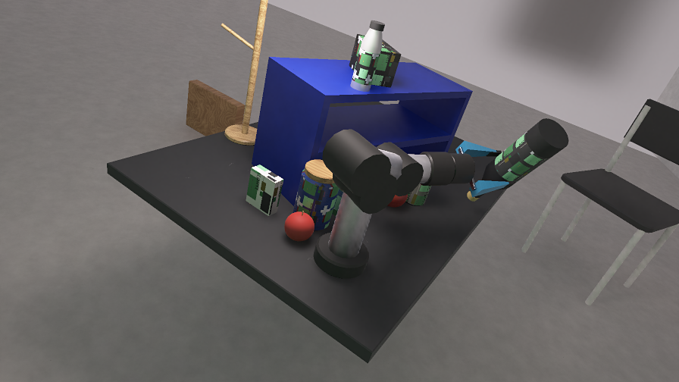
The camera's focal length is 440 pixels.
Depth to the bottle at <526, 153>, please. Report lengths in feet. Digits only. 3.1
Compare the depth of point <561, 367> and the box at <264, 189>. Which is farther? point <561, 367>
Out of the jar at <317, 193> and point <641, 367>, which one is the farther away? point <641, 367>
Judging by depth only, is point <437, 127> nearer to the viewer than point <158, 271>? yes
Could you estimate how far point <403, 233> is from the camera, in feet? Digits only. 3.4
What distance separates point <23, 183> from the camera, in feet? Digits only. 5.8
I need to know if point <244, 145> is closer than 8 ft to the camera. yes
